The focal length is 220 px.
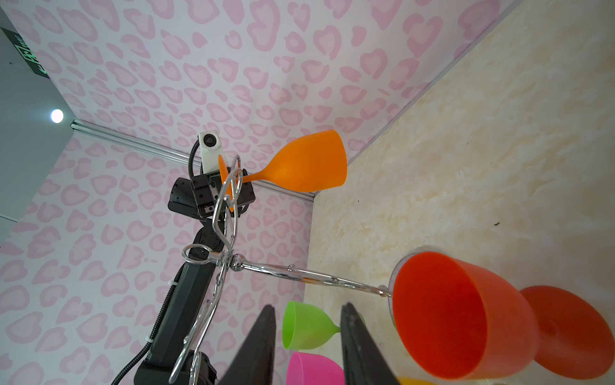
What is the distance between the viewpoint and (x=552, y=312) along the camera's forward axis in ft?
0.713

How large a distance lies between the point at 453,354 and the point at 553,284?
0.150 metres

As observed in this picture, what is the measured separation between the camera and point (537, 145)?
266 mm

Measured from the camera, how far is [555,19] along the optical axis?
0.924ft

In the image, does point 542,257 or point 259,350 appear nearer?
point 259,350

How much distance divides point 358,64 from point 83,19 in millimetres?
635

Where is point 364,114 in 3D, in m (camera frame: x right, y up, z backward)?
(0.164, 0.206, -0.595)

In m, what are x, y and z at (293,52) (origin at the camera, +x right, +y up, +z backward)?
(-0.028, 0.298, -0.484)

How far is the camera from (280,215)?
38.68 inches

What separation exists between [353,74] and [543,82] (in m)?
0.326

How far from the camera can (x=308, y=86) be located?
1.806 ft

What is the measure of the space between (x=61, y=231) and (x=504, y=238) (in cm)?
112.1

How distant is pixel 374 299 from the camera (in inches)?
18.20

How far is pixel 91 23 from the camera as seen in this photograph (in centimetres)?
49.8

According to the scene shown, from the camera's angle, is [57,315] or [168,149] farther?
[168,149]

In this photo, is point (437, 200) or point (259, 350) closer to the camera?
point (259, 350)

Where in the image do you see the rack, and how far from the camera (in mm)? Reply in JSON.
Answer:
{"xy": [282, 271], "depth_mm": 260}

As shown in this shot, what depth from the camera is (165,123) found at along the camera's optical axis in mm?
754
